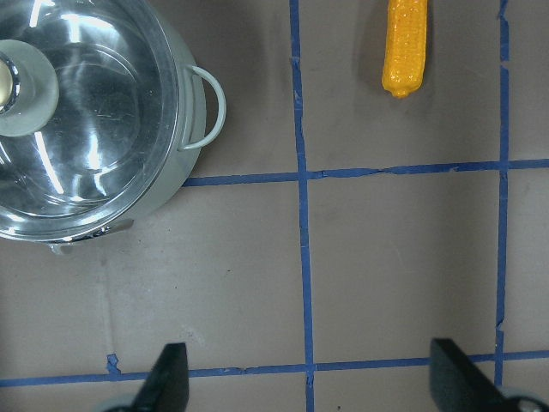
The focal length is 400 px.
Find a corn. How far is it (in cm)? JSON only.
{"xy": [407, 21], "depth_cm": 40.9}
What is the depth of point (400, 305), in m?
0.480
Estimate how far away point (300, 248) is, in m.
0.472
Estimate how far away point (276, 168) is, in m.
0.461
